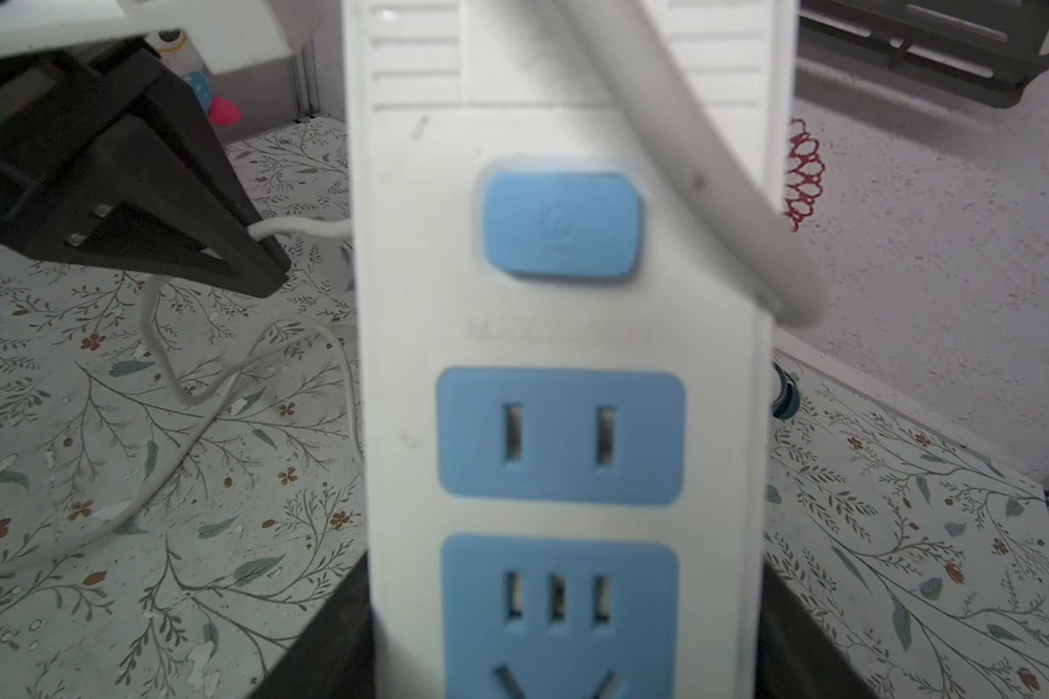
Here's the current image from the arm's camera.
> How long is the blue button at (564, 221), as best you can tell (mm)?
19 millimeters or so.
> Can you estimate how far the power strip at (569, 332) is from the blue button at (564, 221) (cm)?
My estimate is 1.3 centimeters.
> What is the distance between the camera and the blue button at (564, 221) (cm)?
Estimated at 5.8 centimeters.
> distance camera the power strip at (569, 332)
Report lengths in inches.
2.4 inches or so.
